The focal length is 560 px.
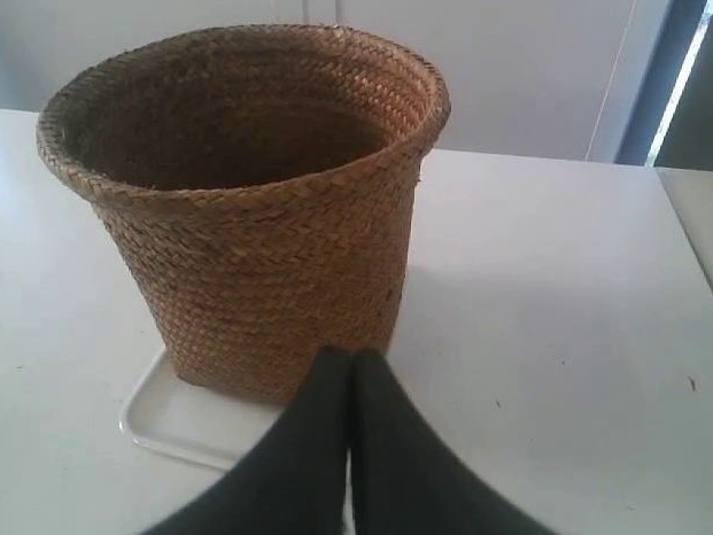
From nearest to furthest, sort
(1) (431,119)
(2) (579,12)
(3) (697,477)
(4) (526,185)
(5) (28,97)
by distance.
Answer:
(1) (431,119) → (3) (697,477) → (4) (526,185) → (2) (579,12) → (5) (28,97)

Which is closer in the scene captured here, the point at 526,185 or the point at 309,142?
the point at 309,142

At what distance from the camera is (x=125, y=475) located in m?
0.435

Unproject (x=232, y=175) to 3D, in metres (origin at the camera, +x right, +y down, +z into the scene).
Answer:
(-0.118, -0.088, 0.536)

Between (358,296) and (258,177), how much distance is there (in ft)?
0.718

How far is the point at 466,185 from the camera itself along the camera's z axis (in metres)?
0.733

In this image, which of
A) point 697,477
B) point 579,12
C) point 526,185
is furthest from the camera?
point 579,12

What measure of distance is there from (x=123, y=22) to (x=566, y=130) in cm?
90.7

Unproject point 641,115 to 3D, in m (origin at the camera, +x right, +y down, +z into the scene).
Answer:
(0.528, -0.283, 1.053)

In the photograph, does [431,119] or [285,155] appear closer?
[431,119]

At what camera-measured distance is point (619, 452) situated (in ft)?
1.469

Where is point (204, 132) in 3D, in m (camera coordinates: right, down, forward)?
(-0.135, -0.120, 0.500)

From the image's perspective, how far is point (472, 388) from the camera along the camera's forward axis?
19.39 inches

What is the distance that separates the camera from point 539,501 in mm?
420

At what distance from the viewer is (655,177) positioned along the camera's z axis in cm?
74.3

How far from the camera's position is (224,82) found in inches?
19.20

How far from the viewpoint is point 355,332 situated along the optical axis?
406 millimetres

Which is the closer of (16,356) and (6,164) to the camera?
(16,356)

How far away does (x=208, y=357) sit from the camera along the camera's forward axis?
1.384 feet

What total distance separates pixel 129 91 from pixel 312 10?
2.308ft

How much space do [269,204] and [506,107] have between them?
922mm

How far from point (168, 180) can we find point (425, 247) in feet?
0.947

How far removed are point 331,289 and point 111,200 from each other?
14.2 centimetres
